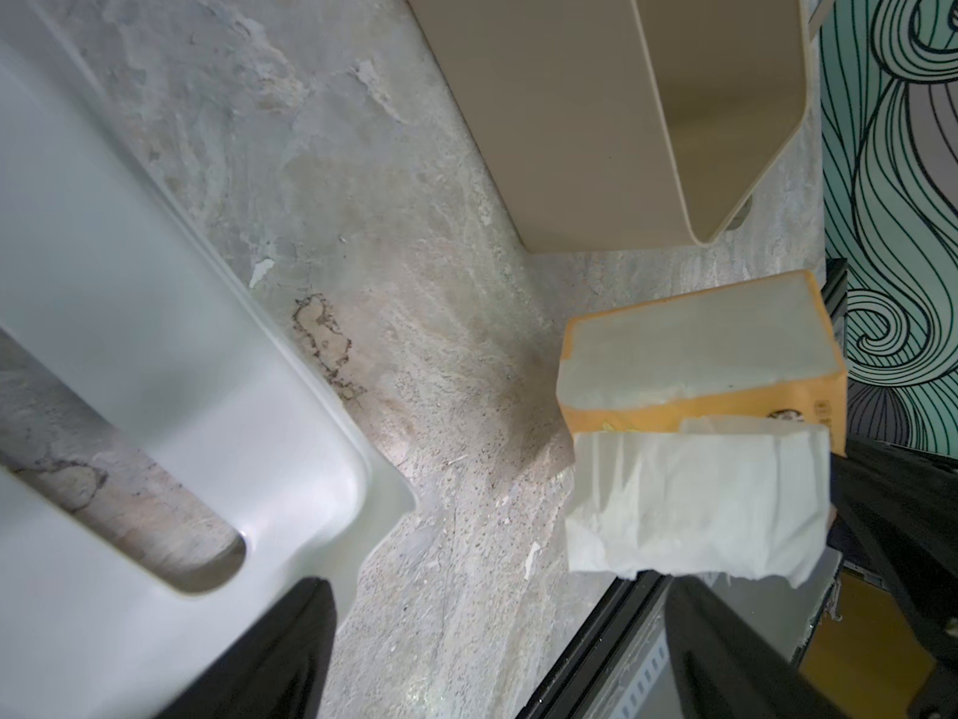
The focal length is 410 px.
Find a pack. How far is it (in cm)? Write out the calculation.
Position in the image: (697, 350)
Endpoints: (569, 428), (845, 428)
Size in the image = 845 − 569 = 276 px
Real size ≈ 10.0 cm
Depth = focal length × real size / size in the image = 410 × 10.0 / 276 = 14.9 cm
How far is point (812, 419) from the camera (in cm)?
14.5
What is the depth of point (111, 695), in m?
0.128
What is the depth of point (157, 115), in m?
0.121
